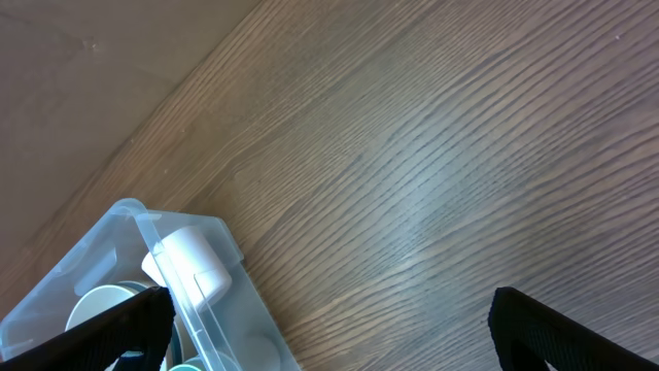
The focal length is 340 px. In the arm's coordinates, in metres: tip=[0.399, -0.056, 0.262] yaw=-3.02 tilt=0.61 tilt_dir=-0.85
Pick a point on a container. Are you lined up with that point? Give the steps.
Container: pixel (101, 262)
Where the gripper would land if it went straight down: (423, 233)
Gap right in the picture ≈ -0.353 m
Gap up in the picture ≈ -0.037 m
Picture right, in the arm's axes = (cos(yaw), sin(yaw)) = (cos(-3.02), sin(-3.02)) = (-0.993, -0.121)
Picture up, in the arm's axes = (-sin(yaw), cos(yaw)) = (0.121, -0.993)
Move = gap right · picture right + gap up · picture up = -0.353 · (-0.993, -0.121) + (-0.037) · (0.121, -0.993) = (0.346, 0.079) m
Goal = tip + move = (0.399, -0.056) + (0.346, 0.079) = (0.745, 0.023) m
Distance to move = √(0.346² + 0.079²) = 0.355 m
Lined up (within 0.02 m)? 0.355 ≥ 0.02, so no
